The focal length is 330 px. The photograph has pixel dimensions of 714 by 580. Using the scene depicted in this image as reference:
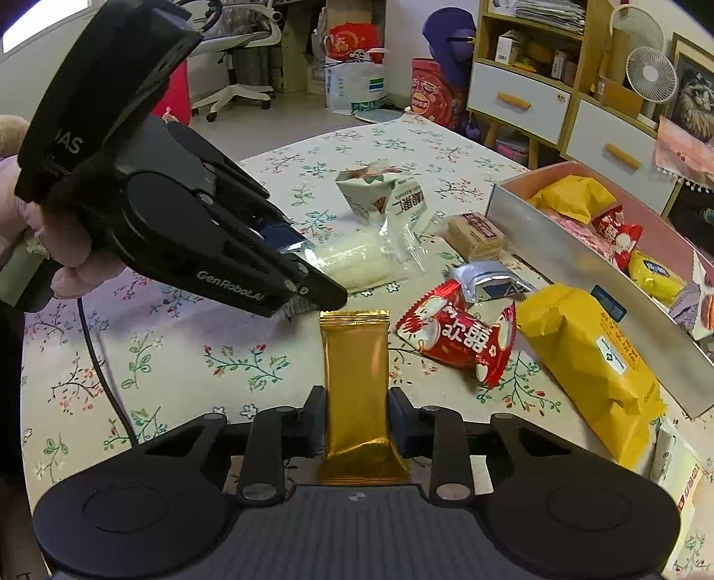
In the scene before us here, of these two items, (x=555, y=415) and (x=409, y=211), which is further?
(x=409, y=211)

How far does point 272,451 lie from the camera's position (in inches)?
2.82

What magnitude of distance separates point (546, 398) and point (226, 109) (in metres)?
2.240

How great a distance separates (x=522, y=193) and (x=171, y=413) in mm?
327

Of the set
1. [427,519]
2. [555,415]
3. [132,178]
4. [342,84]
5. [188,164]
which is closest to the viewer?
[427,519]

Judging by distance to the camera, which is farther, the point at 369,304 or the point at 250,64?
the point at 250,64

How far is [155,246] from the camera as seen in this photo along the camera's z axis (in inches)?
3.70

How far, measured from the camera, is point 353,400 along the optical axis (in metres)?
0.126

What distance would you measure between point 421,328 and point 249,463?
142mm

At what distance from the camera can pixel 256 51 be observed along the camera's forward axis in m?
1.547

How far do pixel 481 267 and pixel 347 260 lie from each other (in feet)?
0.301

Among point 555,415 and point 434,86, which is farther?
point 434,86

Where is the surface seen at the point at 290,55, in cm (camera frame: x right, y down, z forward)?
(-45.0, -172.0, 165.9)

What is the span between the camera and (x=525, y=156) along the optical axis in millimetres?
960

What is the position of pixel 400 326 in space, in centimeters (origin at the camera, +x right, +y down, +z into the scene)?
(2.5, 0.7, 20.1)

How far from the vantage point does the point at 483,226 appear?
244 mm

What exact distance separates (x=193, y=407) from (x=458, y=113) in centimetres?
141.9

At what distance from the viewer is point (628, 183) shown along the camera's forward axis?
2.181ft

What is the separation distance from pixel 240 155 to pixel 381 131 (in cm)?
99.7

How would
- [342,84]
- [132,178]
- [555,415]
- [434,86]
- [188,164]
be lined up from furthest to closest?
[342,84] → [434,86] → [555,415] → [188,164] → [132,178]

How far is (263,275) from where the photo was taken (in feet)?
0.421

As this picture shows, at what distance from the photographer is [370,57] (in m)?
1.215

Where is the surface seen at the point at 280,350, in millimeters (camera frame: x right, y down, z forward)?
(-45, 21, 189)
